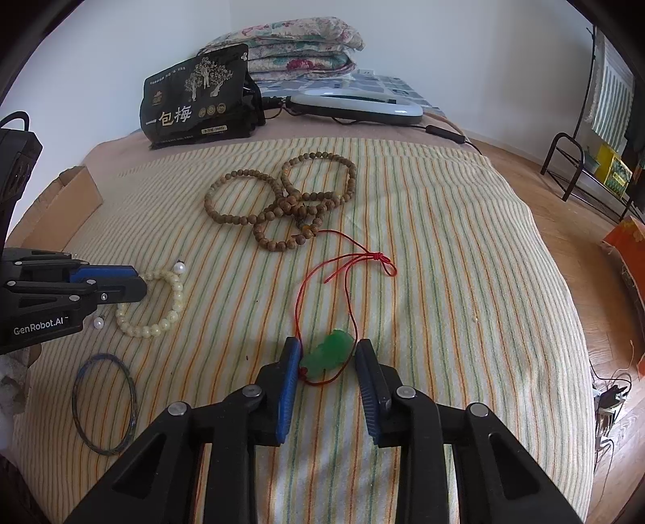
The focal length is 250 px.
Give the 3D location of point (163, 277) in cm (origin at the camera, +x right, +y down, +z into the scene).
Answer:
(-11.4, -0.2, 15.1)

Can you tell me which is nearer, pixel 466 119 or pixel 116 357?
pixel 116 357

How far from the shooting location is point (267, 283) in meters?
0.148

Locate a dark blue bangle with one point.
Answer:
(103, 403)

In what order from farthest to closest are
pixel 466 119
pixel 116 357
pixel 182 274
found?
pixel 466 119 → pixel 182 274 → pixel 116 357

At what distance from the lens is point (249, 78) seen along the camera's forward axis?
0.257m

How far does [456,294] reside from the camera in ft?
0.467

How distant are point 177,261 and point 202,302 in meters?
0.043

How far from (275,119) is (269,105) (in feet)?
0.323

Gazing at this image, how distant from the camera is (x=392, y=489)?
0.079m

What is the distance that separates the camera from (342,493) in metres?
0.079

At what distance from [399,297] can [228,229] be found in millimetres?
132

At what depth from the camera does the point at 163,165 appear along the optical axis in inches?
10.49

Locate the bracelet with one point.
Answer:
(161,323)

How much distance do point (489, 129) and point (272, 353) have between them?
187.5 cm

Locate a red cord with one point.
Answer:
[354,260]

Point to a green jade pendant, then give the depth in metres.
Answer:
(329, 353), 0.121 metres

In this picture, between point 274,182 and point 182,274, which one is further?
point 274,182

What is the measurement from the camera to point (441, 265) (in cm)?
15.6

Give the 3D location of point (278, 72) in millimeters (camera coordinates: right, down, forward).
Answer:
(-193, -895, 780)

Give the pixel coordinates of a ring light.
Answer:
[355,105]

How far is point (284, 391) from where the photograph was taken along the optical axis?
79 mm
